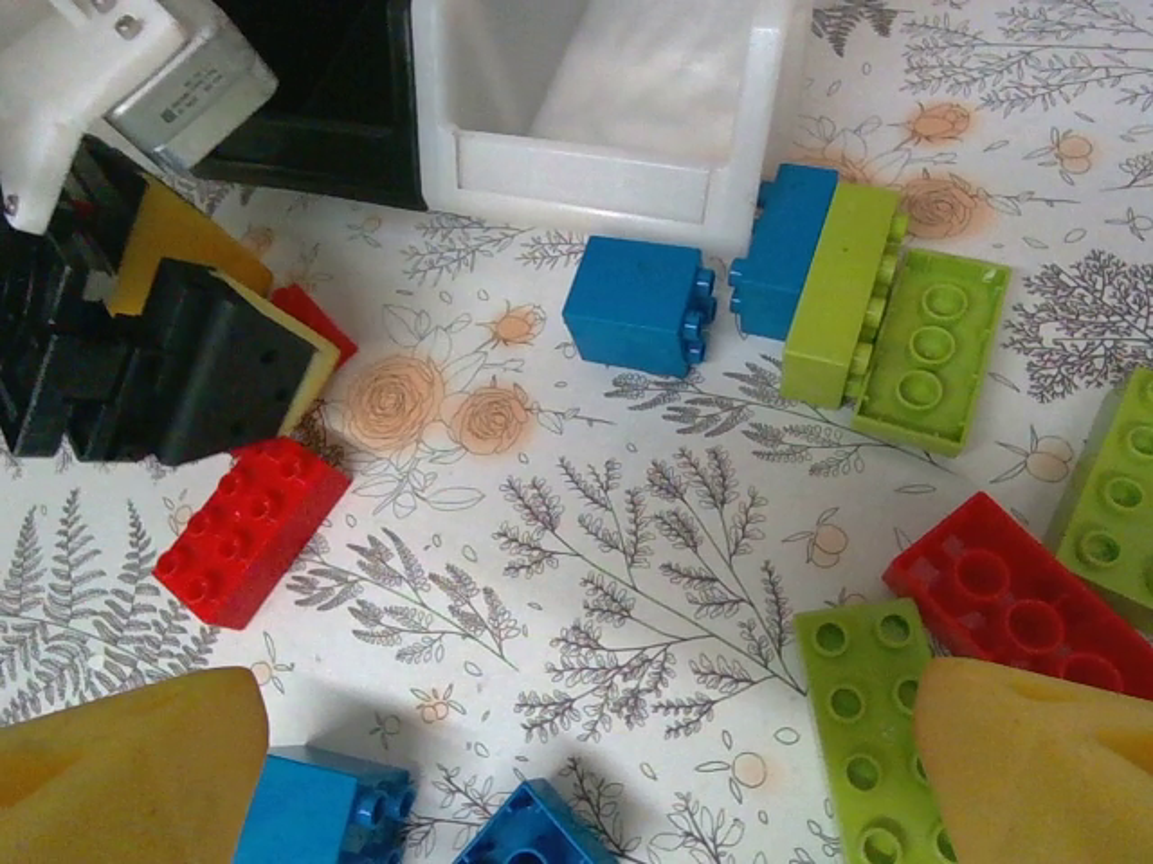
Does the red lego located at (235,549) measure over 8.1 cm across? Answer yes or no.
No.

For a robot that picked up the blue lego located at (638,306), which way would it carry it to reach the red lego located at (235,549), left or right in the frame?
Left.

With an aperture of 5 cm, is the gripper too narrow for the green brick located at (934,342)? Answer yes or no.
No.

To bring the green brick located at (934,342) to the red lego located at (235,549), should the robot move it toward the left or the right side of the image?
Left.

